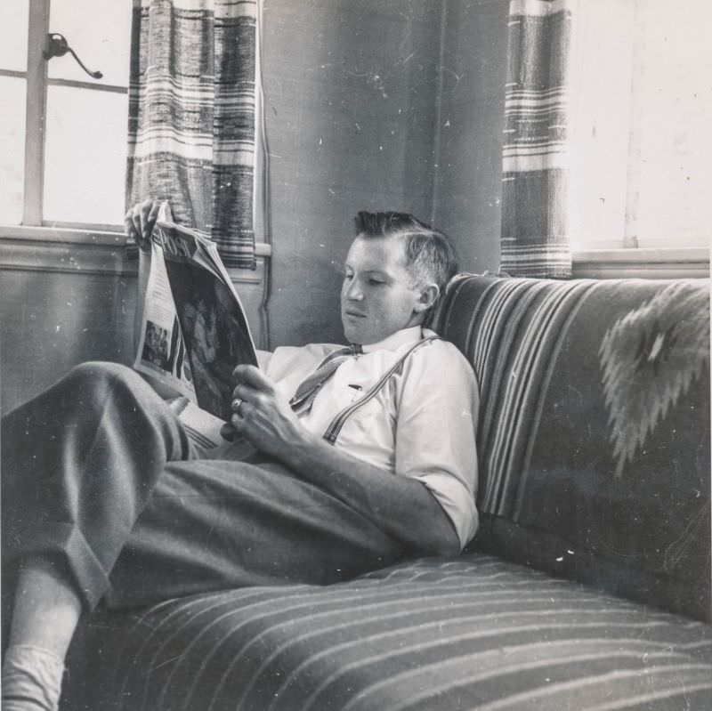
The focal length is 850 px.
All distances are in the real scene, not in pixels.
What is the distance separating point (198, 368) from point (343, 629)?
41cm

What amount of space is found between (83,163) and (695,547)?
103cm

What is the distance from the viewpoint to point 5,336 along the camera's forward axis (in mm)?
900

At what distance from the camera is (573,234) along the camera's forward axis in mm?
1469

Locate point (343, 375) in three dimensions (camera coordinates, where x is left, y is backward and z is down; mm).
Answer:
(19, -1288, 30)

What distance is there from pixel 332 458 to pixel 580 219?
0.67 meters

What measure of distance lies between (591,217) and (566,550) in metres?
0.65

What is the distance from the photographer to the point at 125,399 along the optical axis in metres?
0.98

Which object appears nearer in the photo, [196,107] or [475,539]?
[475,539]

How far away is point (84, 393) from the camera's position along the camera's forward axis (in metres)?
0.98

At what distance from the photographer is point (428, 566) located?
1.09 metres

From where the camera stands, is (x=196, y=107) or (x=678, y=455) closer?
(x=678, y=455)

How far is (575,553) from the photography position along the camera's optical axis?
1056 millimetres

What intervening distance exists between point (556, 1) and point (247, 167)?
57cm

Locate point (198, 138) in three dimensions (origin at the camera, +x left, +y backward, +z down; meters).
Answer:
(0.26, -1.41, -0.36)

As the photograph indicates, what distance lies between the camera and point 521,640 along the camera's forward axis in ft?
2.85

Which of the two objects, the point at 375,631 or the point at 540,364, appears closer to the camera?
the point at 375,631

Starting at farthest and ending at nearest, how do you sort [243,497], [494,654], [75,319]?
[75,319] → [243,497] → [494,654]

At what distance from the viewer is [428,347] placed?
1.25m

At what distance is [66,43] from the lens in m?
1.16

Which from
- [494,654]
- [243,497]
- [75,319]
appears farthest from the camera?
[75,319]

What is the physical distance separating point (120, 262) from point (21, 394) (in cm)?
41

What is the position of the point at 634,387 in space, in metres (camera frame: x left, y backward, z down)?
(-0.33, -1.00, 0.04)
